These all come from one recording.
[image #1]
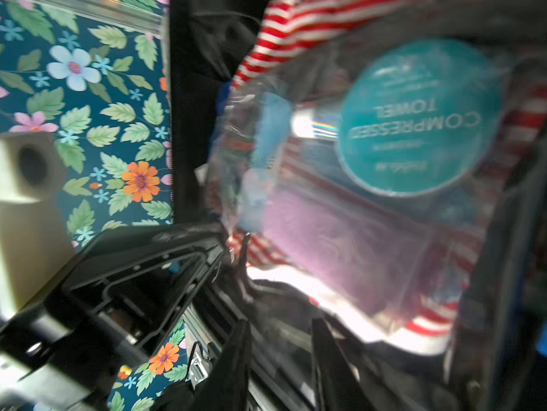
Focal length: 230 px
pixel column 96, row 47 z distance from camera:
0.56 m
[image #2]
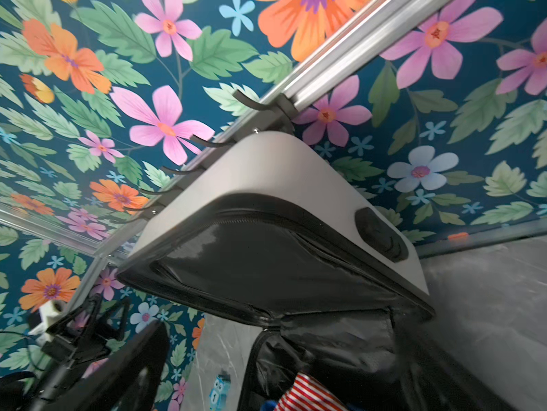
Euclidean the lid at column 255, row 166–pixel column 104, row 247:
0.69 m
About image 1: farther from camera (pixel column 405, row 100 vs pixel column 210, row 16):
pixel column 210, row 16
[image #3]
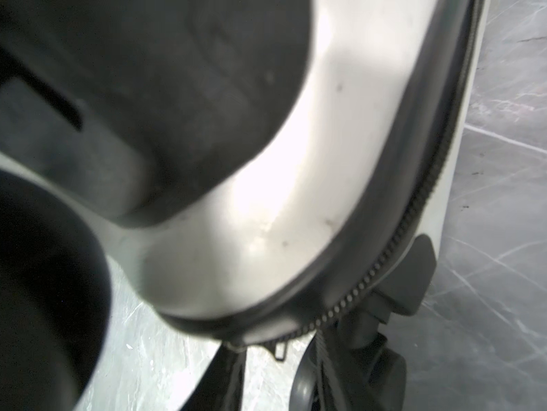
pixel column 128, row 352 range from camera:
0.30 m
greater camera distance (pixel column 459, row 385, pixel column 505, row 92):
pixel column 505, row 92
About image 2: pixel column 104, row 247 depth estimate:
0.67 m
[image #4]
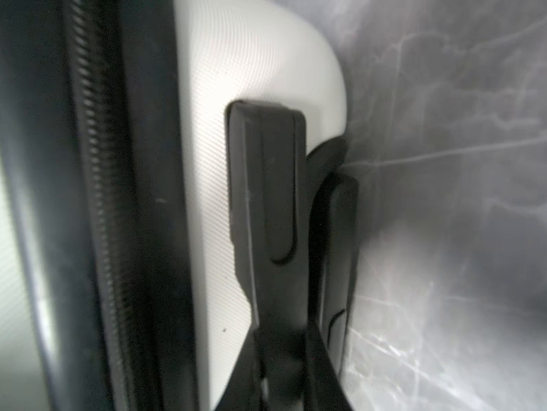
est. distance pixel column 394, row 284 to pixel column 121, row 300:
0.11 m
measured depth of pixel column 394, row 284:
0.11 m
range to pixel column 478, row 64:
0.07 m
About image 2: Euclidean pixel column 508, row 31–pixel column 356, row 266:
0.24 m
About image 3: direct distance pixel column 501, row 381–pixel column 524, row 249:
0.07 m
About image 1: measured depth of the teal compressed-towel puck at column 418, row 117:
0.09 m
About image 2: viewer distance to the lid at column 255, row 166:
0.17 m
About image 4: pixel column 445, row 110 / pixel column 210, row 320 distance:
0.11 m
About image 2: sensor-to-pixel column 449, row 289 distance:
0.39 m
